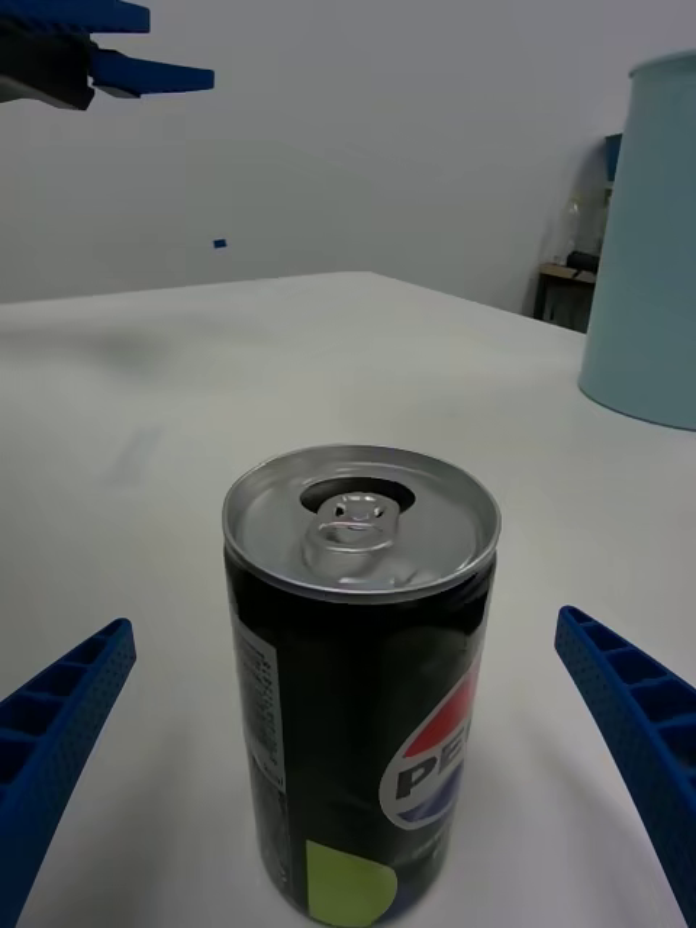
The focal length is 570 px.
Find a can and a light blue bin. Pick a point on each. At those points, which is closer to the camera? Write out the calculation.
Can: pixel (358, 614), depth ≈ 8.8 cm
Light blue bin: pixel (641, 340), depth ≈ 39.2 cm
Comparison: 8.8 < 39.2
Closer: can
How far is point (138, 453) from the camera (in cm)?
35.7
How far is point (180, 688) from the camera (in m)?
0.195
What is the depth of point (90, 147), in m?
1.116
